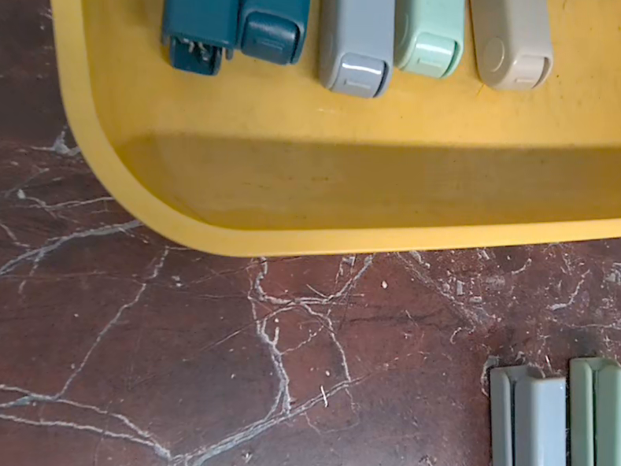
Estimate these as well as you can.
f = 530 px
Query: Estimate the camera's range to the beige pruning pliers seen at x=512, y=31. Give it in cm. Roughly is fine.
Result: 25 cm.
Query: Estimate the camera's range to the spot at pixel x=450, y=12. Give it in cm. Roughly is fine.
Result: 24 cm.
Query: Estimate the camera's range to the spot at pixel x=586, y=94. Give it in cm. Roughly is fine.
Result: 31 cm.
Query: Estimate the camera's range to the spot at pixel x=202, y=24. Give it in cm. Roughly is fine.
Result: 21 cm.
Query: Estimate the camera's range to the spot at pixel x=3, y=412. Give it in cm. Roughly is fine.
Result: 21 cm.
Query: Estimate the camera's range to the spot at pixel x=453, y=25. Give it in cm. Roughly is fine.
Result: 24 cm.
